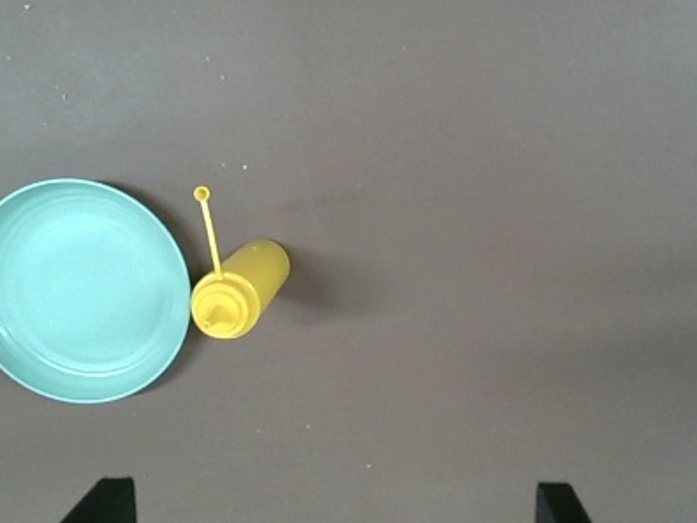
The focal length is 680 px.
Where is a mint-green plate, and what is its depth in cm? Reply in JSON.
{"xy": [76, 287], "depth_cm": 60.3}
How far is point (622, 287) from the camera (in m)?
0.599
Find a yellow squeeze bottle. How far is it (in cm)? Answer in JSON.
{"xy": [242, 294], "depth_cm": 45.8}
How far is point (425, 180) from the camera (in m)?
0.586
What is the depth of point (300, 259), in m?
0.600
